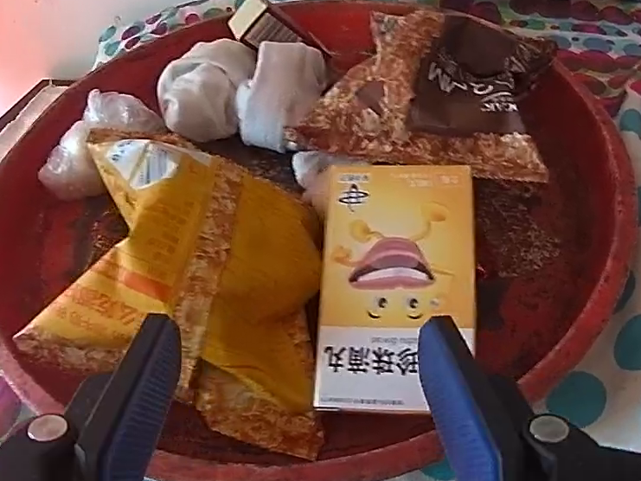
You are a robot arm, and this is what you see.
Q: Does the right side of the frame lie nearer to the red tray at (x=29, y=241) than the left side does?
A: No.
Q: If the image were flipped top to bottom before planning, on which side, left or right, would the red tray at (x=29, y=241) appear?
A: Left.
